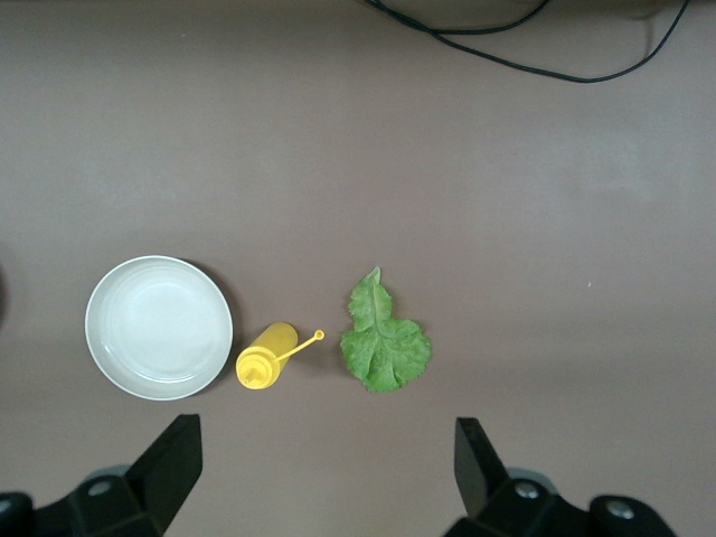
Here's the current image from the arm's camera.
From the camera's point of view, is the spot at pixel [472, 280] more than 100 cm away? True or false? False
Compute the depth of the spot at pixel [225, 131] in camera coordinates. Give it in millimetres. ~579 mm
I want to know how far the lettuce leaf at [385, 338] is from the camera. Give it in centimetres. ~59.0 cm
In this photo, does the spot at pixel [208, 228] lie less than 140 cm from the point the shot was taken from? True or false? True
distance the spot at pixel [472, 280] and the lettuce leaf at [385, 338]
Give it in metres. ~0.145 m
